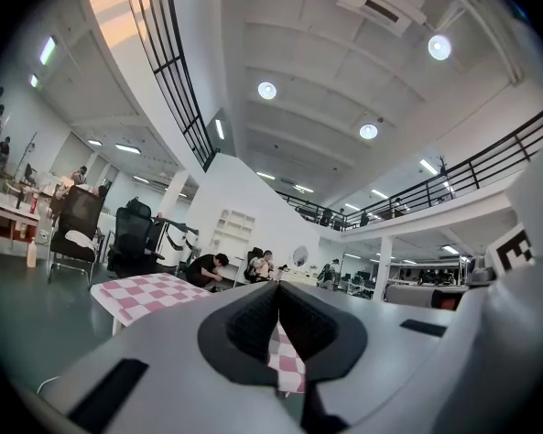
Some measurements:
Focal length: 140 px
Query: Tell me which of the spot at pixel (164,153) and the spot at pixel (293,141) sits nearer to the lens. Answer in a sentence.
Result: That would be the spot at pixel (164,153).
Query: How far is the spot at pixel (396,148) from me, looking through this camera? Use m. Answer in a sentence.
Result: The camera is 3.59 m from the spot at pixel (396,148).
Query: Is the spot at pixel (339,165) located more distant from the camera compared to the spot at pixel (199,99)? Reply YES or NO.
Result: YES
Query: What's the straight distance from the spot at pixel (397,215) over to the spot at pixel (371,107)? Use m. Tell me briefly.
Result: Estimated: 3.57 m.
Query: How far off is the spot at pixel (371,107) from whoever took this picture? Use m. Tell me briefly.
Result: Roughly 3.06 m.
Query: Please report the distance between the lens and the spot at pixel (397,215). Use m. Answer in a sentence.
Result: The spot at pixel (397,215) sits about 3.46 m away.
